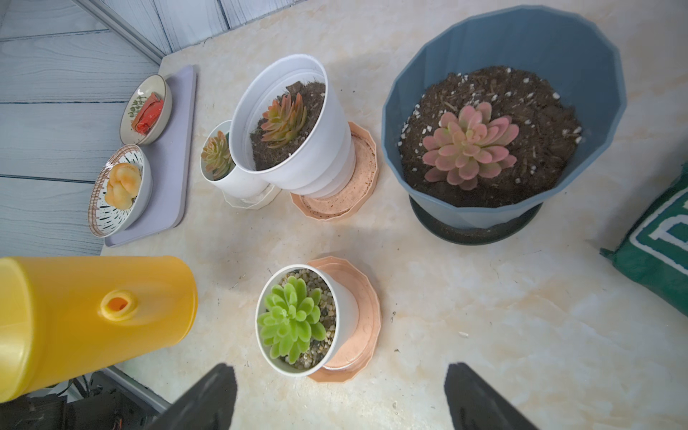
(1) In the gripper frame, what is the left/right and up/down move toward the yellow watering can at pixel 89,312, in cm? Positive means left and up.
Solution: 20.0, -5.1
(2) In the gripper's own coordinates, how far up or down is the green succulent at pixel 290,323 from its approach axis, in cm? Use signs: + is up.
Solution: -6.5
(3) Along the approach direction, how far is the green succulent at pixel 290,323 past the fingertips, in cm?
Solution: 8.2
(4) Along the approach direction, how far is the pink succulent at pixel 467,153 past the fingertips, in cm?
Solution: 11.4
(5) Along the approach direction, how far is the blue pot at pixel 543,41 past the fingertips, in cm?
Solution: 13.6
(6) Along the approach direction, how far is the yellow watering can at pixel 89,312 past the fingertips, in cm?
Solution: 7.8
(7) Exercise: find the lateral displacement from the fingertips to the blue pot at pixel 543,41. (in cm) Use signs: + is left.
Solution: -13.4
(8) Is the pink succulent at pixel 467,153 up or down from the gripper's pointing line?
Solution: up
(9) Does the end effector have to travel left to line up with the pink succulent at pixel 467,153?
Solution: no
